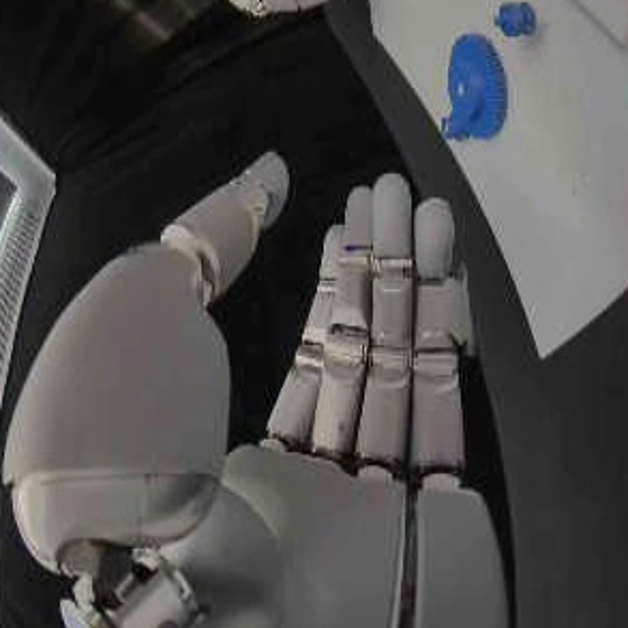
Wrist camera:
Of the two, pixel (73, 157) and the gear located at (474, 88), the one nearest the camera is the gear located at (474, 88).
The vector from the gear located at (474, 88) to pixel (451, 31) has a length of 6.1cm.
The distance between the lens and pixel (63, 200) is 112.4cm.
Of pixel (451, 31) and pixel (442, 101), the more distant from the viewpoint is pixel (442, 101).
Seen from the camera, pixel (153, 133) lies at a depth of 104.1cm.
